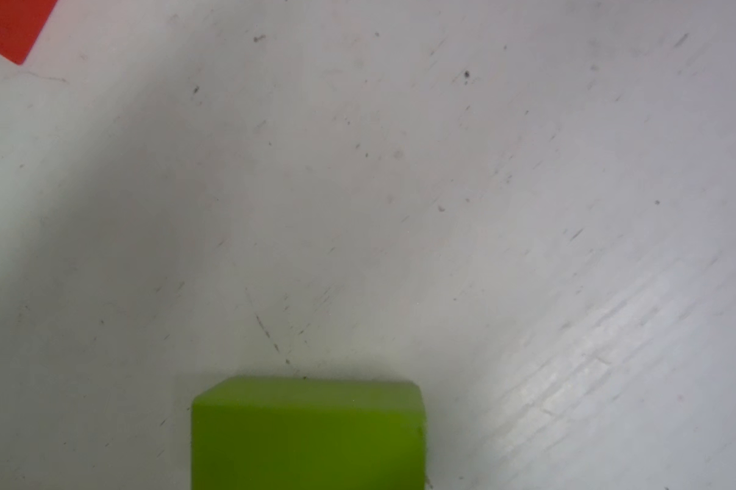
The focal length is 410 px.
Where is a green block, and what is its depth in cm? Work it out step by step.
Position in the image: (309, 451)
Endpoints: (192, 450), (424, 459)
Size in the image = sqrt((424 - 192)**2 + (459 - 450)**2) = 232 px
Real size ~ 5.9 cm
Depth = focal length * real size / size in the image = 410 * 5.9 / 232 = 10.4 cm
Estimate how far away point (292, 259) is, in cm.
13.0
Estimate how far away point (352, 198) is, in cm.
12.6
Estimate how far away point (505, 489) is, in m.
0.12
